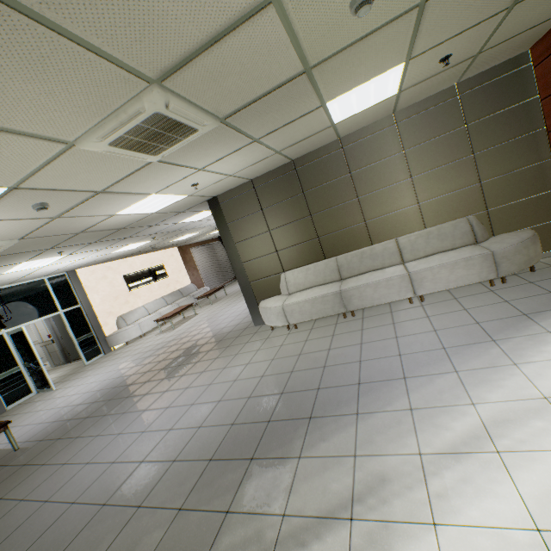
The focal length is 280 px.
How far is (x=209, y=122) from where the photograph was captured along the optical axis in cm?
283

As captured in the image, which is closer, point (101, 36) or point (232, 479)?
point (101, 36)

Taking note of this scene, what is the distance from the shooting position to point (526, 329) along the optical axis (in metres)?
3.10

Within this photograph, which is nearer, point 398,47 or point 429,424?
point 429,424

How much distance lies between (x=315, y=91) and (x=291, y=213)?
9.80 feet

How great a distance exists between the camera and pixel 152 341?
31.3ft

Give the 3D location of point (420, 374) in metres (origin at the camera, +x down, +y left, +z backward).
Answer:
(1.08, -1.57, -2.98)

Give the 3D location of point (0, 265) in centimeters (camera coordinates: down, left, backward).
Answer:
(-20, 566, -567)

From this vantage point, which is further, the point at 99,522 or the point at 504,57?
the point at 504,57

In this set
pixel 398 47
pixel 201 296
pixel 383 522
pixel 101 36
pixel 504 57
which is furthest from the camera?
pixel 201 296

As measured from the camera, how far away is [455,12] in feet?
8.33

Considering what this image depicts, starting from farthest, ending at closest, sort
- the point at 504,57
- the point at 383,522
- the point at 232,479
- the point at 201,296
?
the point at 201,296
the point at 504,57
the point at 232,479
the point at 383,522

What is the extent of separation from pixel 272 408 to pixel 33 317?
9.17 m

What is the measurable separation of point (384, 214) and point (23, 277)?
9.82m

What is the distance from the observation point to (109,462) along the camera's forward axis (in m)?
3.43

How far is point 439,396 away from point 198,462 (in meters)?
2.50

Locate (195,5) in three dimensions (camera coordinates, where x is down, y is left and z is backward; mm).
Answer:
(-1522, 454, -1554)

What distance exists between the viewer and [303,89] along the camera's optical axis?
2951mm

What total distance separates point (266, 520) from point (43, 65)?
3.30 metres

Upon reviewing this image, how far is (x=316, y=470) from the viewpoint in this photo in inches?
90.0

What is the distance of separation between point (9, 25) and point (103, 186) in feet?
8.07

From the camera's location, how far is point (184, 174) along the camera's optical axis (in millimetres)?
4219

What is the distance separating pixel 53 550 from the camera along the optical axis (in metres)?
2.44
